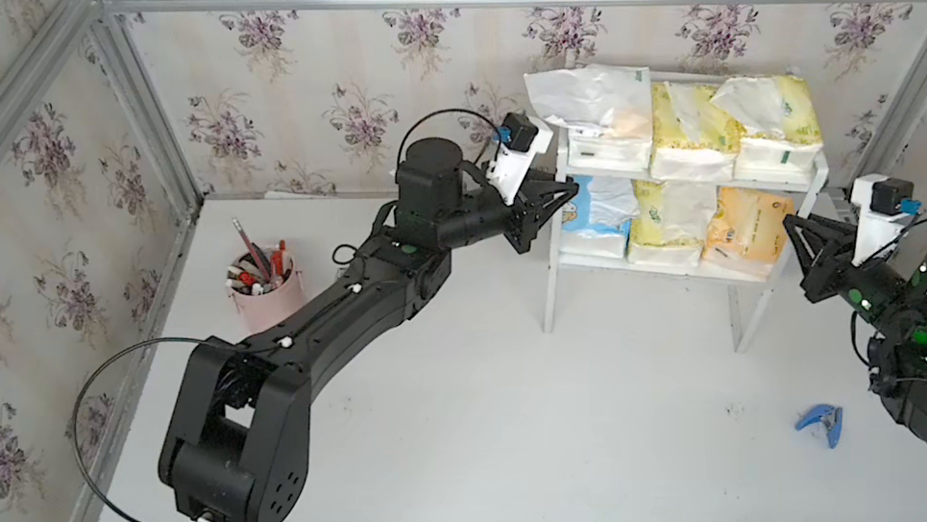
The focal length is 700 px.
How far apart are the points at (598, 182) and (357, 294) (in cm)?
43.0
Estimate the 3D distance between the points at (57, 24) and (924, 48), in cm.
119.7
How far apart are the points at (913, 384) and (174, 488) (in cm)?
62.7
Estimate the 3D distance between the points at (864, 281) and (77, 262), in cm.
97.9
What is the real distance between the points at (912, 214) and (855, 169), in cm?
60.8
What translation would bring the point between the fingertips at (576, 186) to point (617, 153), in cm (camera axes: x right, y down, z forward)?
3.8, -3.1, -5.7
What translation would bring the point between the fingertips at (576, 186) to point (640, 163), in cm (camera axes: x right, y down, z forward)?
6.5, -2.1, -4.7
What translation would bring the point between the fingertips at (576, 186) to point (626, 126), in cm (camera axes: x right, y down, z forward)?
4.9, -6.1, -5.4
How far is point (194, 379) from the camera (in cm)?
51.2
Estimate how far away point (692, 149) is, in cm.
75.0
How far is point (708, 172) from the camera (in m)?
0.77
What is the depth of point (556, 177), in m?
0.80
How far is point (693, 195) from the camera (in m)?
0.95
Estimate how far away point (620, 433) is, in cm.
93.3
